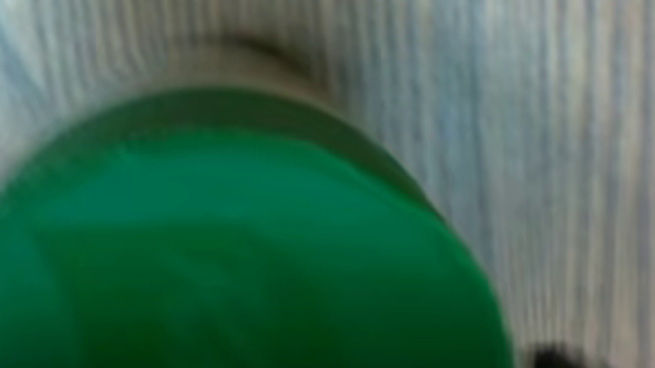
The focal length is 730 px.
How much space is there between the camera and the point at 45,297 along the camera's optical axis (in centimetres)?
6.6

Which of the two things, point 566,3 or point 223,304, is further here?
point 566,3

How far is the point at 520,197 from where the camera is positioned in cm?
16.7

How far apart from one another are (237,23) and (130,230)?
3.53 inches

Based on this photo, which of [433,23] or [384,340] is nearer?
[384,340]

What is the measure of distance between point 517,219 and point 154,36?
0.293 ft

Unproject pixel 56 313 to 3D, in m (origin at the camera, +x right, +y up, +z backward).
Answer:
(-0.026, -0.012, -0.067)

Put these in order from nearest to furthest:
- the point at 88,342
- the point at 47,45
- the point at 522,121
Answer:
1. the point at 88,342
2. the point at 47,45
3. the point at 522,121

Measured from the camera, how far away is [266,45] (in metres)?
0.149

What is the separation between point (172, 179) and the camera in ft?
0.214

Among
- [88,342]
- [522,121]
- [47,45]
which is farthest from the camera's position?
[522,121]

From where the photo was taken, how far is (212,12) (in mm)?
146

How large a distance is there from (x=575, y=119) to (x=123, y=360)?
124 millimetres

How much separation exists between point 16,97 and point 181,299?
0.096m

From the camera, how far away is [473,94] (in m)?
0.159

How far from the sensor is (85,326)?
68 mm

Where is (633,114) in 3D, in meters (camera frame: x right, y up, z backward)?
(0.066, 0.015, -0.166)

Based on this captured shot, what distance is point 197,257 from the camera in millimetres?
68

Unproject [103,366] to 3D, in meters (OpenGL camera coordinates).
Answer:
(-0.021, -0.017, -0.069)

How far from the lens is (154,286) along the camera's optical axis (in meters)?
0.068

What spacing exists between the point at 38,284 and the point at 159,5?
0.297 feet

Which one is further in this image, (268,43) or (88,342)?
(268,43)

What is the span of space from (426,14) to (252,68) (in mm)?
40
